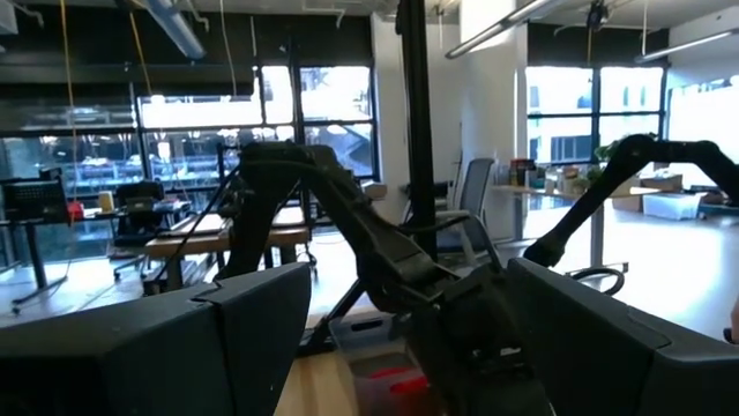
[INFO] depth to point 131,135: 3.87m
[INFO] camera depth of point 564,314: 0.08m
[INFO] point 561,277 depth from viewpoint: 0.09m
